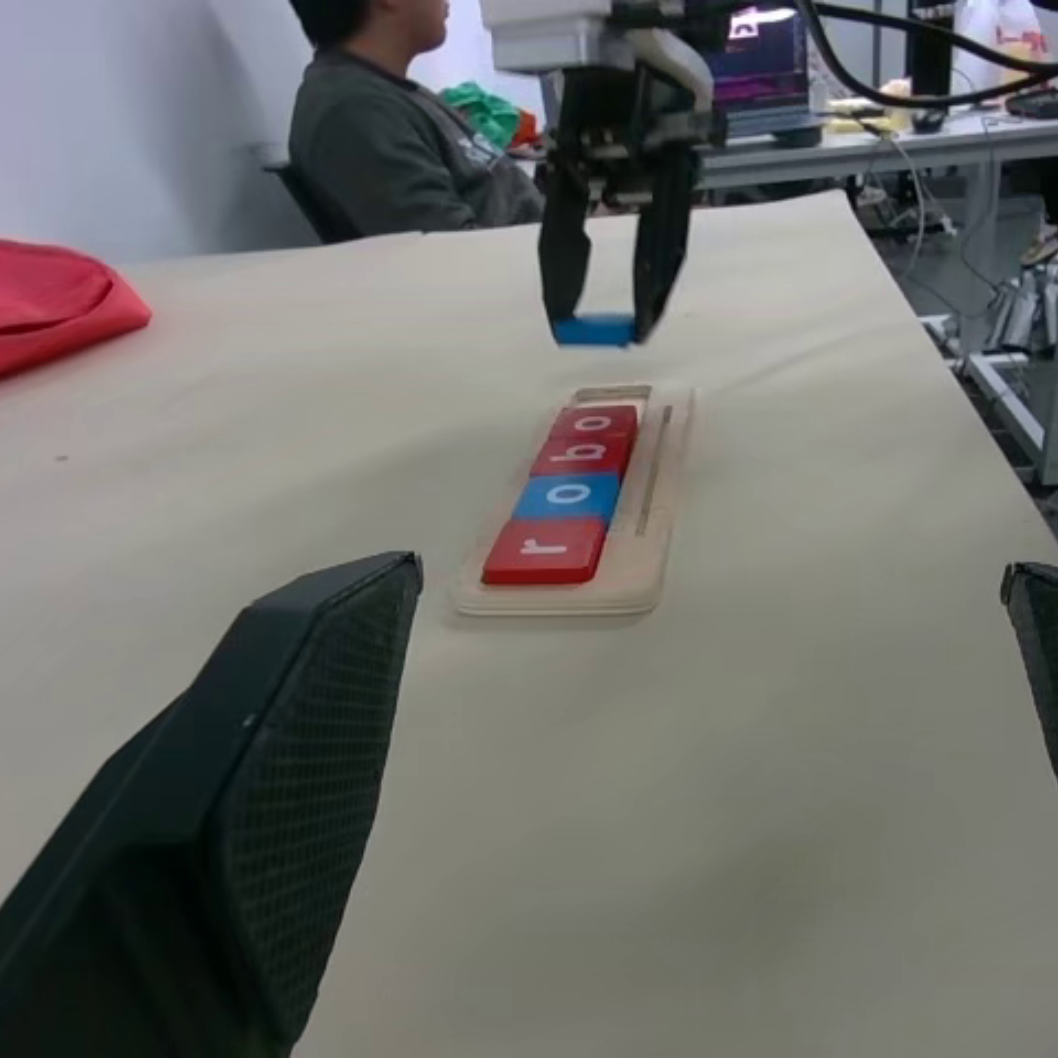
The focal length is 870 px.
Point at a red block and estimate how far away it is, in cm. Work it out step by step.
Pixel: (536, 552)
Opposite edges: (492, 552), (600, 552)
Span in pixels = 600 - 492 = 108 px
True span ~ 3.0 cm
Distance = focal length * true span / span in pixels = 870 * 3.0 / 108 = 24.2 cm
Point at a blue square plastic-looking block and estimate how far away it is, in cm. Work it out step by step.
Pixel: (580, 494)
Opposite edges: (521, 498), (616, 498)
Span in pixels = 616 - 521 = 95 px
True span ~ 2.9 cm
Distance = focal length * true span / span in pixels = 870 * 2.9 / 95 = 26.6 cm
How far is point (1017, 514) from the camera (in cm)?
25.0
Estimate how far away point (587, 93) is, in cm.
28.3
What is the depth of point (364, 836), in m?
0.081
